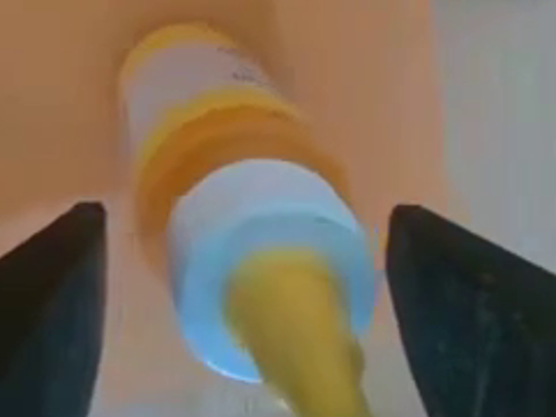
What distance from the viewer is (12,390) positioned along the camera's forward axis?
0.224 ft

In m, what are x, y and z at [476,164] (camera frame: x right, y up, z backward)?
(0.052, 0.012, -0.210)

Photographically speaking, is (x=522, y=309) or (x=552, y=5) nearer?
(x=522, y=309)

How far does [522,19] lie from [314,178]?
4.58 inches

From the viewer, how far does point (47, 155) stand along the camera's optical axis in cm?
17.9

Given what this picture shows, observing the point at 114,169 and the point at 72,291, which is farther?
the point at 114,169

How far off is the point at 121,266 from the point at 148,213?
0.301 feet

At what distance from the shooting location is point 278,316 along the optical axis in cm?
8.9

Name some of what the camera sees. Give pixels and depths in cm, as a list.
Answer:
- yellow dropper bottle (238,215): 9.5 cm

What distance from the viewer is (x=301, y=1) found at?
17.9 cm

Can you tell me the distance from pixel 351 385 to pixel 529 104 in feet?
0.468

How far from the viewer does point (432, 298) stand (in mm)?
97

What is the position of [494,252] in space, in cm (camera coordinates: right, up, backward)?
(2.6, -0.5, -9.7)

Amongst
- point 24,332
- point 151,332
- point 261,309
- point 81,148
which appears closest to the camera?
point 24,332

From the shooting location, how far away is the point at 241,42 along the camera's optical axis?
0.588ft

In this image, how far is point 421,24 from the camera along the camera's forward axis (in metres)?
0.189

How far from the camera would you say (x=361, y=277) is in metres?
0.098
